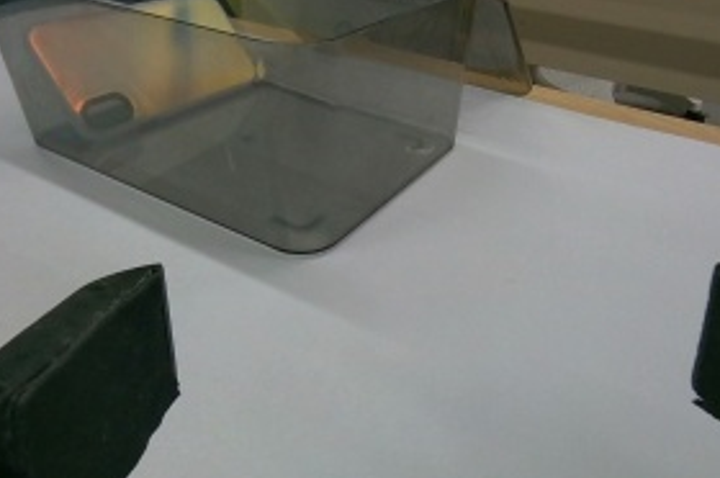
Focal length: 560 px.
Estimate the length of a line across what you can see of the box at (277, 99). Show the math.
Real span ≈ 25.4 cm
Opposite edges: (7, 64), (456, 123)
Apparent span = √((456 − 7)² + (123 − 64)²) = 453 px
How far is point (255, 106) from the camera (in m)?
0.219
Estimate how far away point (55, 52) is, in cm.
27.7
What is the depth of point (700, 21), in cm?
119.3
